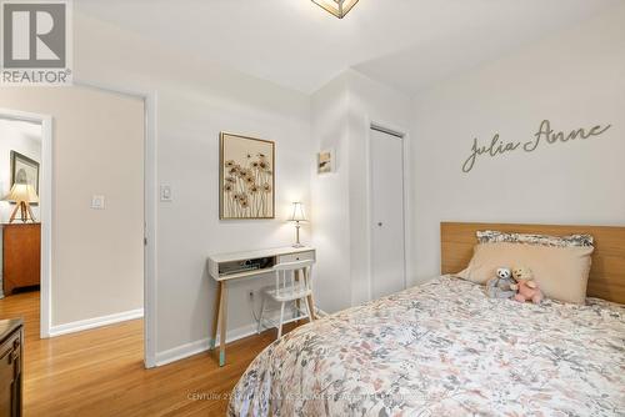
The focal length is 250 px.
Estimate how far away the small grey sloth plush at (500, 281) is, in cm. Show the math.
Edges: (501, 267), (501, 298)
Physical span ~ 20.2 cm
Span in the image = 298 - 267 = 31 px
Distance = focal length * physical span / span in the image = 250 * 20.2 / 31 = 162.9 cm
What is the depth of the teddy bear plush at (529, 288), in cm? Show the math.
Edges: (525, 268), (525, 302)
Physical span ~ 21.2 cm
Span in the image = 302 - 268 = 34 px
Distance = focal length * physical span / span in the image = 250 * 21.2 / 34 = 155.9 cm
